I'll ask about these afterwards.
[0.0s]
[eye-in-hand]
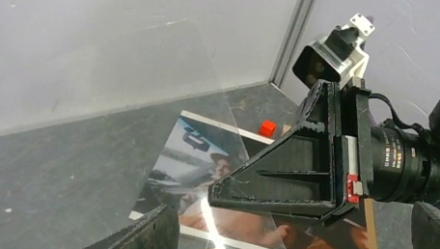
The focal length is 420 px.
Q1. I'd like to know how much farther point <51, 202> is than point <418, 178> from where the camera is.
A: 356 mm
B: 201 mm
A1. A

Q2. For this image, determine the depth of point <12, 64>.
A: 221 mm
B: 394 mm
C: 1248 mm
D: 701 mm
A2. D

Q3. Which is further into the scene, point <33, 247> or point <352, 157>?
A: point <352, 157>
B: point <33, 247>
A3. B

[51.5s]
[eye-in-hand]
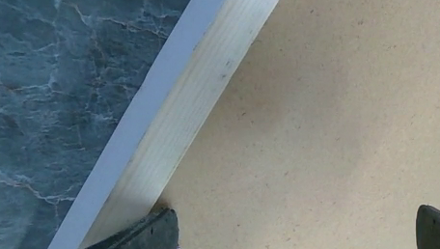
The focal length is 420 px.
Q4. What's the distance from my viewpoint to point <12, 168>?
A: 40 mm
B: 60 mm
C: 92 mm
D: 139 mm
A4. D

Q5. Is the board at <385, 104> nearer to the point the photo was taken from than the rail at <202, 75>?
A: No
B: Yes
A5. A

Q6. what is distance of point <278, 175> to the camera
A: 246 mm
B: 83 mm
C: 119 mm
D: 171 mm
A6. D

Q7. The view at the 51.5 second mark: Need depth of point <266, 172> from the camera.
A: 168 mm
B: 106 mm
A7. A

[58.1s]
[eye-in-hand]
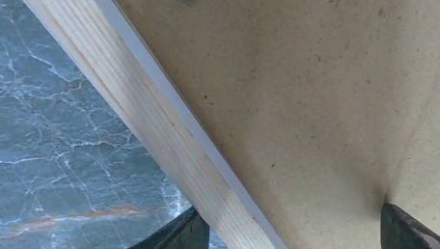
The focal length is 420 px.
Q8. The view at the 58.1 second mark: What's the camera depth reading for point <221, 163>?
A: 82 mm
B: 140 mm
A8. B

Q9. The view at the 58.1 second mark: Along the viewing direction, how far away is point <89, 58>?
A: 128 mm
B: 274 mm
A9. A

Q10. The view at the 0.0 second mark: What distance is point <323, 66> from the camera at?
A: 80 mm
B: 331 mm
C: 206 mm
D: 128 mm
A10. B

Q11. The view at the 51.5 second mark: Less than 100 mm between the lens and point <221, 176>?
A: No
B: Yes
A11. A

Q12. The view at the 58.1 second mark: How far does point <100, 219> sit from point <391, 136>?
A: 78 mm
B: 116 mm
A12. B

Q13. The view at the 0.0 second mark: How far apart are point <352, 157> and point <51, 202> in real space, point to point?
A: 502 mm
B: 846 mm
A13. A

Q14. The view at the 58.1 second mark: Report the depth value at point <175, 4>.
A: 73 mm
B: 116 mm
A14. B

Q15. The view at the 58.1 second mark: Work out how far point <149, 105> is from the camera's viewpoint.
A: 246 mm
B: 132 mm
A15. B

